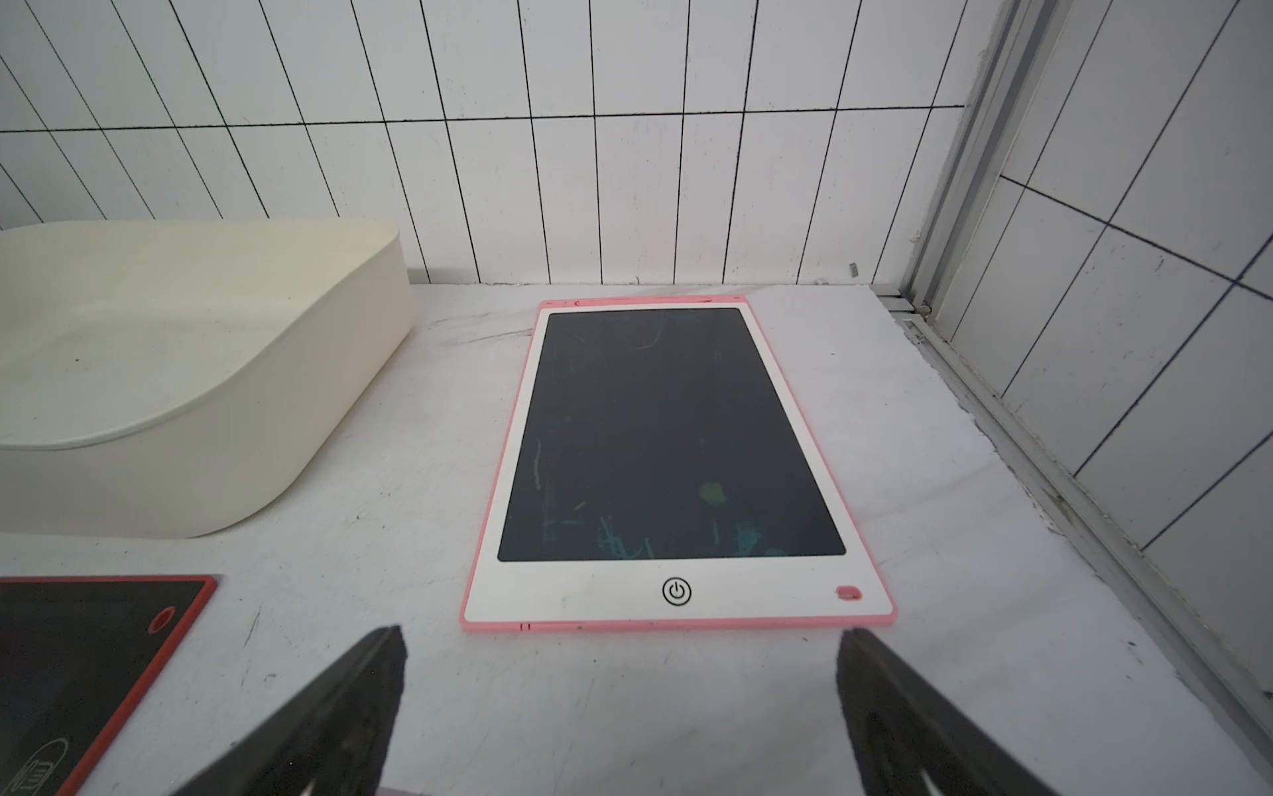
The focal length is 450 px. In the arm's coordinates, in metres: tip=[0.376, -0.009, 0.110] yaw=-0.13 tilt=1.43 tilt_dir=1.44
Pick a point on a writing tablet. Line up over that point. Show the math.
Writing tablet: pixel (669, 515)
Spot straight below the gripper: below the image
Error right in the image ≈ 0.023 m
Error up in the image ≈ 0.109 m
Image right, in the arm's axes = (cos(yaw), sin(yaw)) = (cos(-0.13), sin(-0.13)) = (0.992, -0.130)
Image up, in the arm's axes = (-sin(yaw), cos(yaw)) = (0.130, 0.992)
Move = error right × image right + error up × image up = 0.023 × (0.992, -0.130) + 0.109 × (0.130, 0.992) = (0.037, 0.105) m
New position = tip + move = (0.376, -0.009) + (0.037, 0.105) = (0.413, 0.096) m
Length of the move = √(0.037² + 0.105²) = 0.111 m
Lined up already (within 0.02 m)? 0.111 ≥ 0.02, so no
